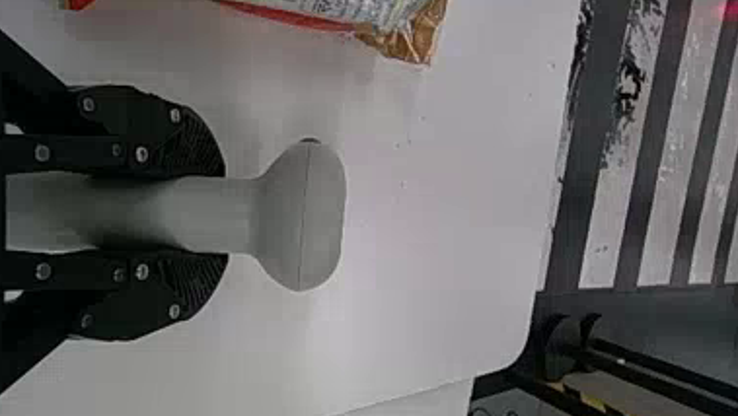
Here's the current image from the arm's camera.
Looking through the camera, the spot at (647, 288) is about 270.2 cm away.
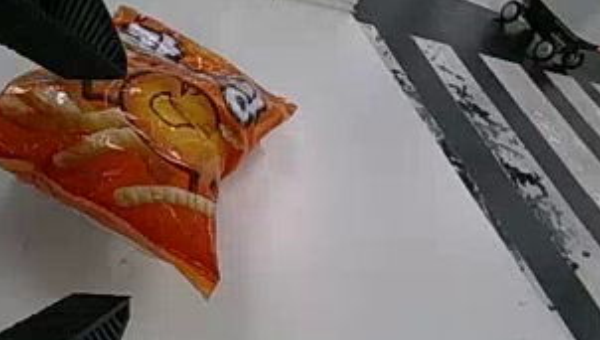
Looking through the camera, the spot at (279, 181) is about 36.7 cm away.
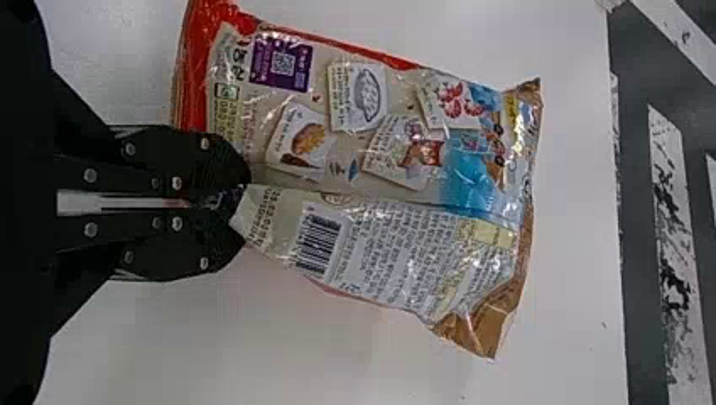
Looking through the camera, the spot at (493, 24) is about 38.9 cm away.
